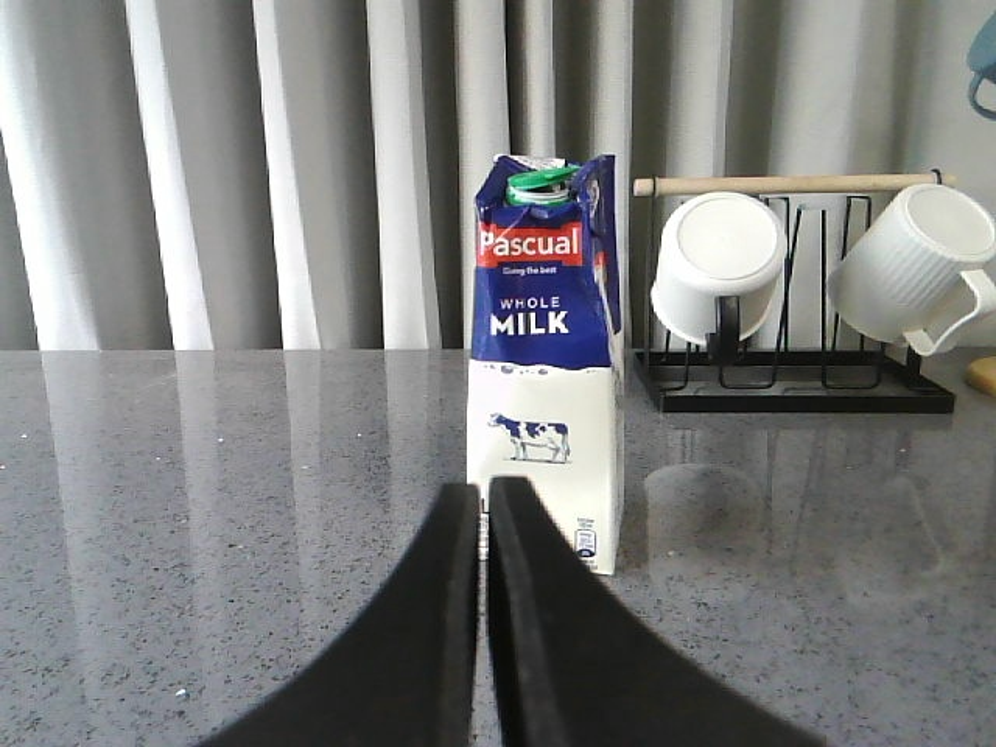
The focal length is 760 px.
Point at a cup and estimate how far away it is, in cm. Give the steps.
Location: (721, 260)
Edges: (696, 343), (737, 194)
Size in pixels = sqrt((737 - 696)**2 + (343 - 194)**2) = 155 px
Real size ~ 11.6 cm
Depth = focal length * real size / size in pixels = 760 * 11.6 / 155 = 56.9 cm
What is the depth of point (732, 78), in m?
0.740
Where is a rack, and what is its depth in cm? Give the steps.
Location: (838, 377)
Edges: (793, 178), (793, 411)
Size in pixels = 411 - 178 = 233 px
Real size ~ 18.7 cm
Depth = focal length * real size / size in pixels = 760 * 18.7 / 233 = 61.0 cm
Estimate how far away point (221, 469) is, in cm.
50.9
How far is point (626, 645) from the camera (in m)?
0.070
